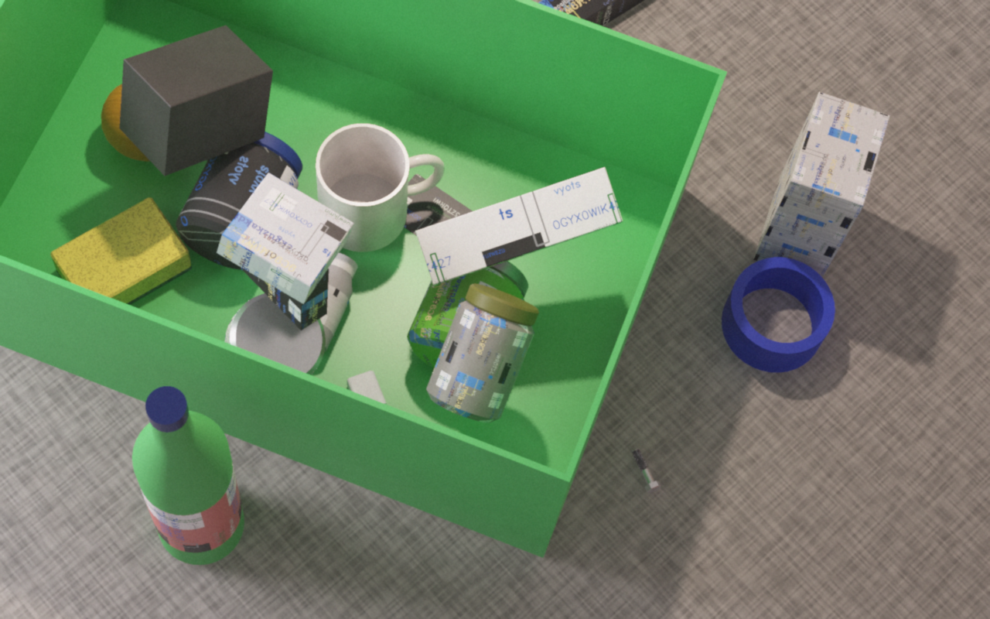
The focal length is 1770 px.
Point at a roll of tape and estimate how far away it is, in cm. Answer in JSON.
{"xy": [789, 282], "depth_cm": 167.2}
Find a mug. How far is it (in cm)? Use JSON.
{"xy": [368, 178], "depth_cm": 170.0}
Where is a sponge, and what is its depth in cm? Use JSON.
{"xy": [125, 254], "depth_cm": 161.5}
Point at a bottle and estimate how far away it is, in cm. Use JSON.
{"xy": [188, 480], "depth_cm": 136.2}
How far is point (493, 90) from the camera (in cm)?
168.8
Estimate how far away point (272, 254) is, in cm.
144.9
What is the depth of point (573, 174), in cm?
172.2
